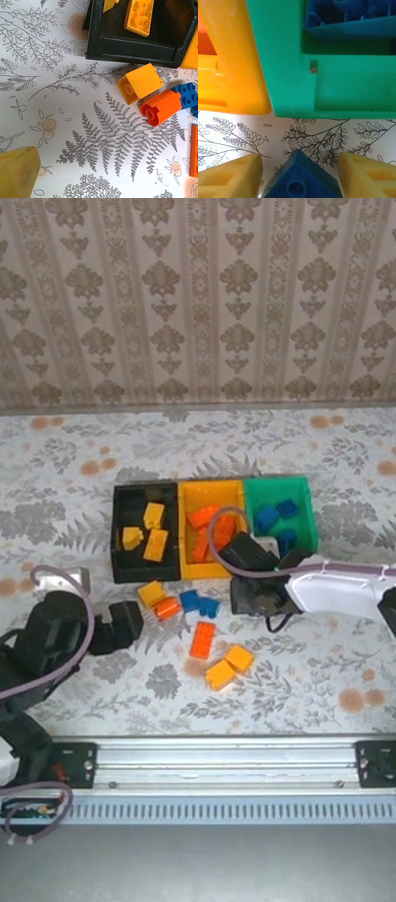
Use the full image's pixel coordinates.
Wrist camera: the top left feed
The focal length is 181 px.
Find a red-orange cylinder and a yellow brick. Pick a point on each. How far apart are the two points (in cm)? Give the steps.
Red-orange cylinder: at (161, 107), depth ≈ 20.2 cm
Yellow brick: at (138, 83), depth ≈ 20.0 cm
Difference across the image ≈ 3.7 cm
Depth difference = 20.2 - 20.0 = 0.2 cm
Distance = √(difference across the image² + depth difference²) = √(3.7² + 0.2²) = 3.7 cm
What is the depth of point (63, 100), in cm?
19.5
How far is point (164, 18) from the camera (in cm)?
25.3
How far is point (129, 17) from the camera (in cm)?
23.6
